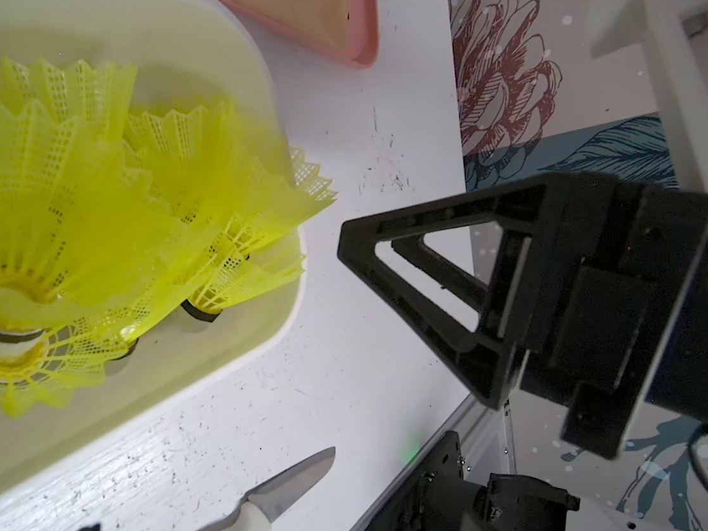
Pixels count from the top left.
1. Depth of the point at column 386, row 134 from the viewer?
About 456 mm.
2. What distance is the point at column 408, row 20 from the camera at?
About 509 mm.
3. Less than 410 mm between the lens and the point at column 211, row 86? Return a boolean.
True
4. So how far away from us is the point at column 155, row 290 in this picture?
About 160 mm.
